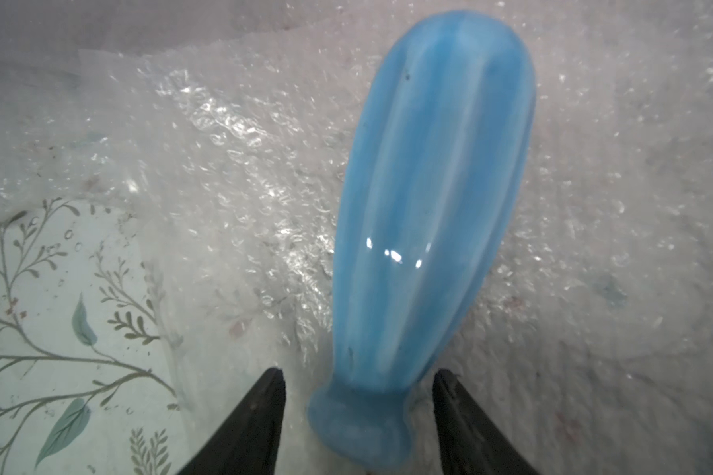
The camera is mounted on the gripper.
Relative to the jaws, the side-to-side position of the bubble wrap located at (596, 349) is 4 inches right.
